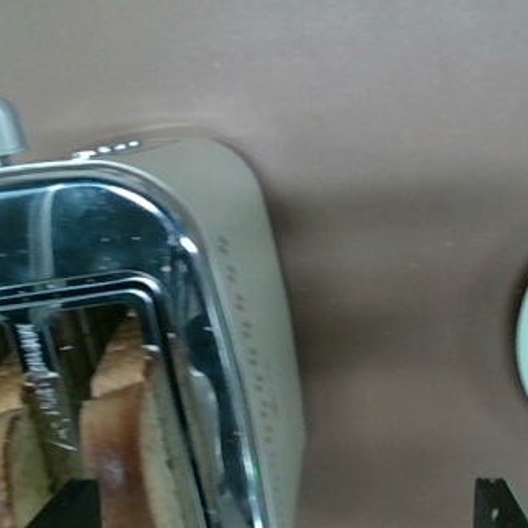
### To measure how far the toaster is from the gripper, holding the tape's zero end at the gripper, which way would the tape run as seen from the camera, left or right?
Left

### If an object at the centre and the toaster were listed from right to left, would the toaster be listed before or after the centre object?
After

